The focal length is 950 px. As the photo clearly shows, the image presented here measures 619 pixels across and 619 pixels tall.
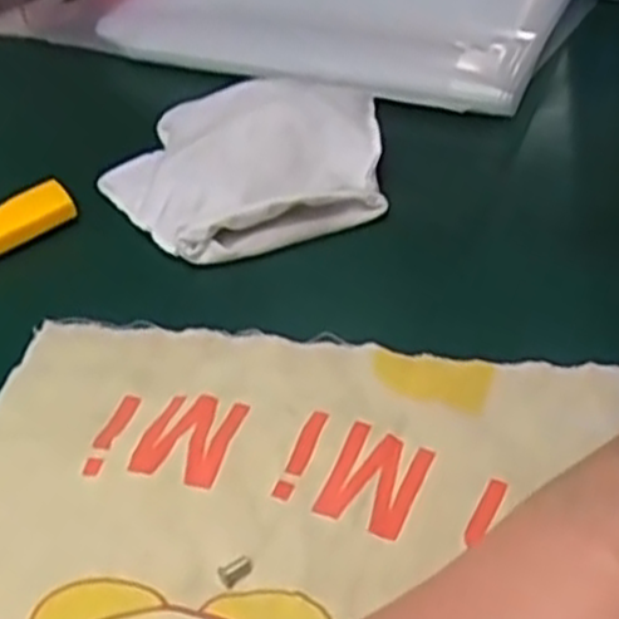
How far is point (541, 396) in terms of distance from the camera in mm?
307

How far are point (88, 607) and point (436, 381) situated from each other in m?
0.126

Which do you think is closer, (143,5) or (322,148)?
(322,148)

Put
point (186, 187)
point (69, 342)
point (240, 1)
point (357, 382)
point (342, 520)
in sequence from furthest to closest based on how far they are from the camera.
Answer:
point (240, 1) → point (186, 187) → point (69, 342) → point (357, 382) → point (342, 520)

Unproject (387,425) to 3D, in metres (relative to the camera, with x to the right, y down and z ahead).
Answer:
(0.025, 0.037, 0.310)

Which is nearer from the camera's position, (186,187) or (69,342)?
(69,342)

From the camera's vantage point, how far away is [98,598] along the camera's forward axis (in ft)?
0.933

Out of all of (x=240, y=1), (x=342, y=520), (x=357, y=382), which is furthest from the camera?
(x=240, y=1)

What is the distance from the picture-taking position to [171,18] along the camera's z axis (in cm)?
49.4

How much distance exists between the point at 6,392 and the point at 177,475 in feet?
0.248

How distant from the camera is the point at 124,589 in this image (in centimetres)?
28.5

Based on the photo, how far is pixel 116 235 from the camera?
0.399 m

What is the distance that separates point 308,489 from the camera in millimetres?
300

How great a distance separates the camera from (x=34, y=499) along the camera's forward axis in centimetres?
31.4

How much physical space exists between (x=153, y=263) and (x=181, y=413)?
0.082 metres

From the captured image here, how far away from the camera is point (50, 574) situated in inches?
11.59

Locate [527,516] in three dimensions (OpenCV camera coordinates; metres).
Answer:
(0.048, 0.046, 0.209)

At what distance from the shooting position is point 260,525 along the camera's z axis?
0.293m

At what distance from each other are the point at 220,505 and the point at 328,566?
41 millimetres

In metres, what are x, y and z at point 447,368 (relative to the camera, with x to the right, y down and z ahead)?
(0.047, 0.020, 0.323)

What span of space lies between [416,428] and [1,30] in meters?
0.356

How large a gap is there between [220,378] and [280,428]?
0.032 meters
